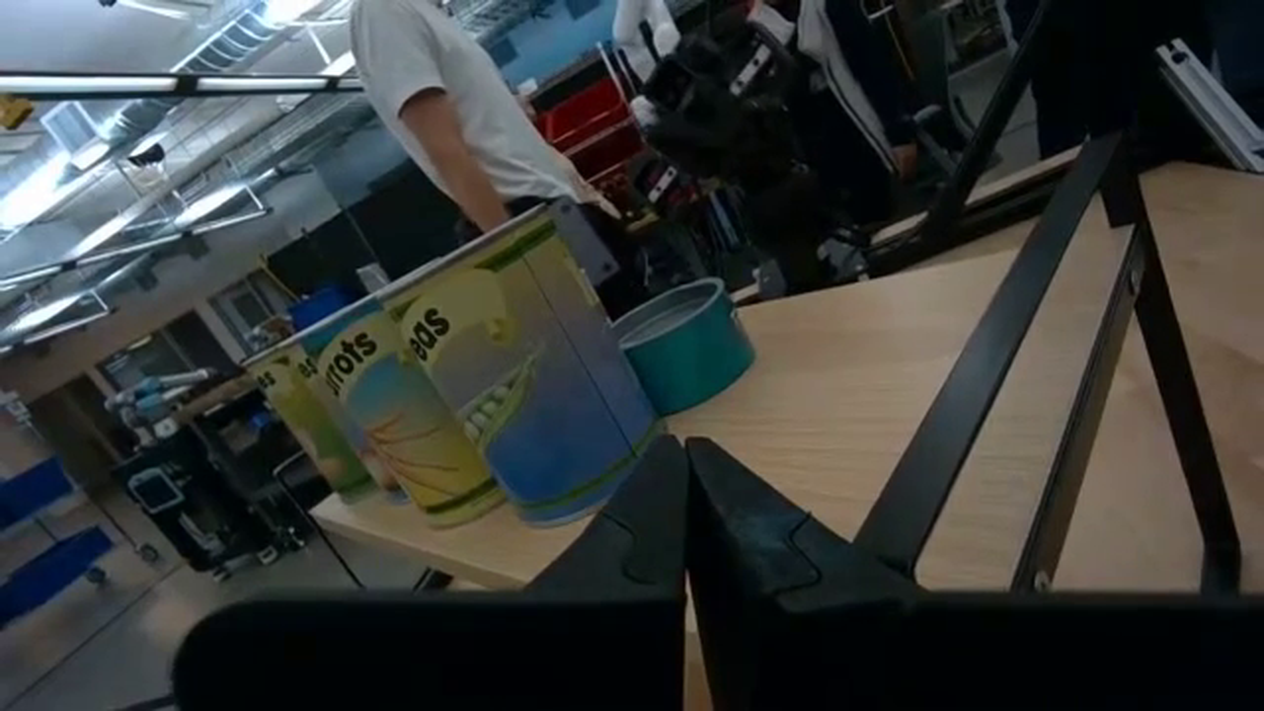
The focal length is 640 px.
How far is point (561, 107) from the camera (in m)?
4.192
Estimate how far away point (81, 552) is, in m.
3.832
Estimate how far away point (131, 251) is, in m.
4.135
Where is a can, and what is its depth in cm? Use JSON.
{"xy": [370, 374], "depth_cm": 24.6}
